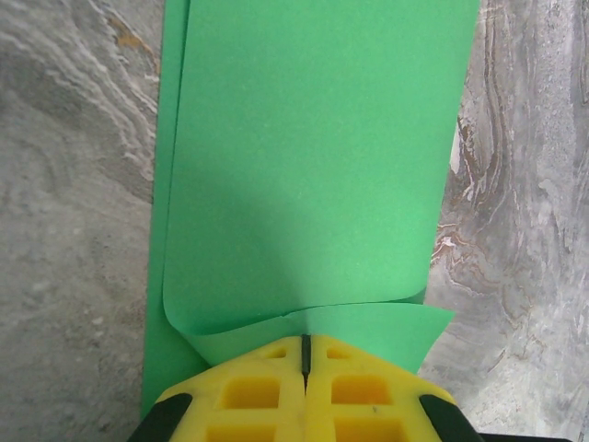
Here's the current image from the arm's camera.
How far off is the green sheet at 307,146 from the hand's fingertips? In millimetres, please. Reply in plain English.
The green sheet at 307,146 lies roughly 53 mm from the fingertips.
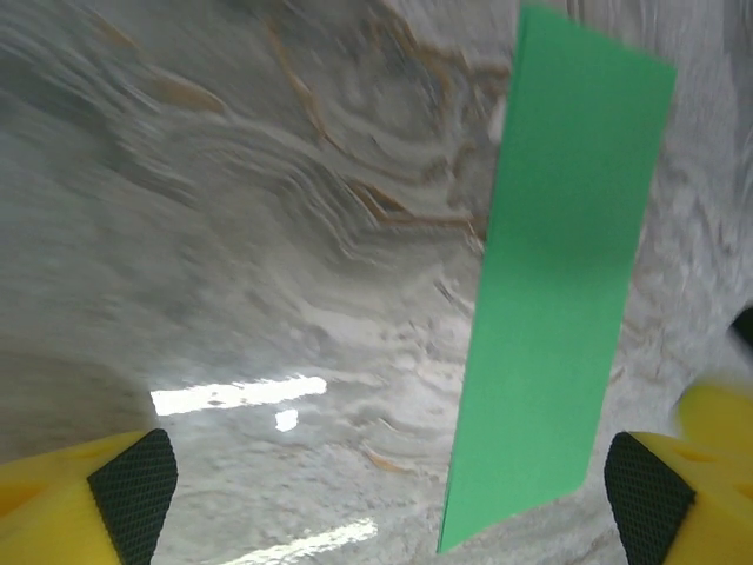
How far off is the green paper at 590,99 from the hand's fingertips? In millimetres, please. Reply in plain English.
The green paper at 590,99 lies roughly 135 mm from the fingertips.
